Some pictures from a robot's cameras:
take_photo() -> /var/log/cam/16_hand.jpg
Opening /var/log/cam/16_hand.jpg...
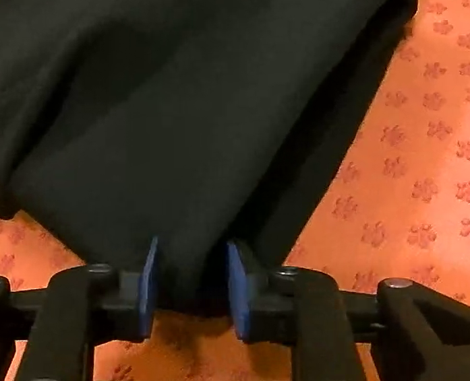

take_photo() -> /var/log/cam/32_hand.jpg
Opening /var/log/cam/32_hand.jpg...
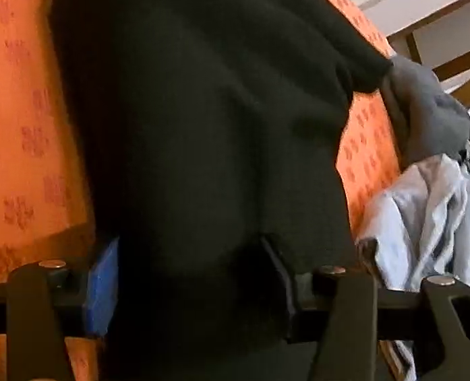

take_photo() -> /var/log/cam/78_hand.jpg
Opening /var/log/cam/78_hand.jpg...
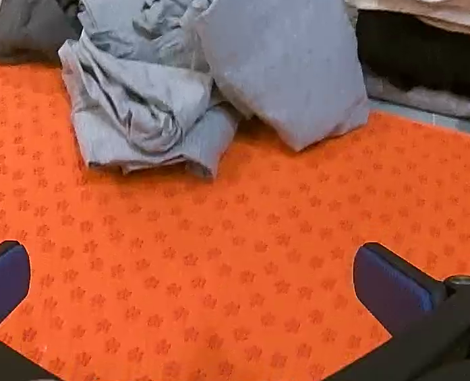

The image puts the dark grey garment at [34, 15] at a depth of 517 mm.
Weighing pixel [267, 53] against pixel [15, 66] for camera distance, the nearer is pixel [267, 53].
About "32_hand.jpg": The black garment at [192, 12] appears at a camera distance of 172 mm.
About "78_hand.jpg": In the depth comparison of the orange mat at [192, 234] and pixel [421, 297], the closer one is pixel [421, 297].
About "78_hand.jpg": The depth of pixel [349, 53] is 448 mm.
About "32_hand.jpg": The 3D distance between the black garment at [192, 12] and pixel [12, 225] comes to 98 mm.
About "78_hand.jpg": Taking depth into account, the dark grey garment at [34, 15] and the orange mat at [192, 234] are 325 mm apart.
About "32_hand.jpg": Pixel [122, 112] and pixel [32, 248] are 55 mm apart.
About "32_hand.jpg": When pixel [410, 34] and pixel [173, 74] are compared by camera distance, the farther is pixel [410, 34].
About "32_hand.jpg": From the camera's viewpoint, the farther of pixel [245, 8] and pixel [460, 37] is pixel [460, 37].
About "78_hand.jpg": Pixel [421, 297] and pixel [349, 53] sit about 389 mm from each other.
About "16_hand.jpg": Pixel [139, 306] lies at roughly 94 mm from the camera.
